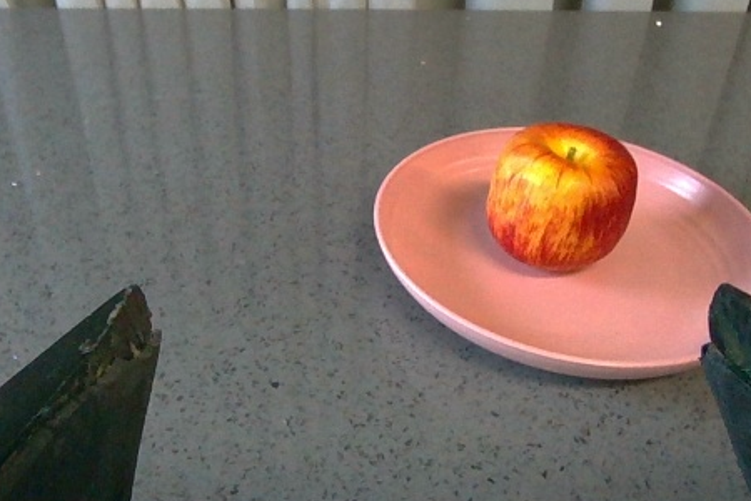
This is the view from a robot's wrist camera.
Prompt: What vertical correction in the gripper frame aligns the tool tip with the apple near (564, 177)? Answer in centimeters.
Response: down by 9.0

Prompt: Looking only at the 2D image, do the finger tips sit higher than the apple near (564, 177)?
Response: nope

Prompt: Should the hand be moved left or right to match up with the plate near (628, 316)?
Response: right

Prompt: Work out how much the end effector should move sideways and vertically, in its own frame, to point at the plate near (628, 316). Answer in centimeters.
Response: right by 11.7 / down by 15.1

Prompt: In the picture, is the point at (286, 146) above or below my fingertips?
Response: above

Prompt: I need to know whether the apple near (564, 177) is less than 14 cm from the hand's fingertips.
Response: nope

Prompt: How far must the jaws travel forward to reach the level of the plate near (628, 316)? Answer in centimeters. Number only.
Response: 15.3

